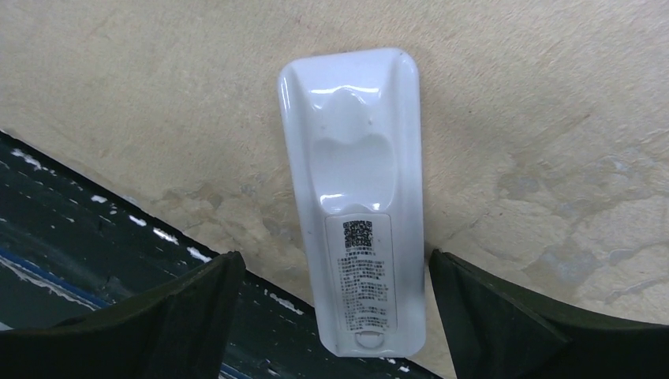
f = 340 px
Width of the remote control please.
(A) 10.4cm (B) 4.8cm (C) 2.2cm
B
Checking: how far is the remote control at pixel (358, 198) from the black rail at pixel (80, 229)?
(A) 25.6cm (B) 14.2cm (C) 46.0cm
B
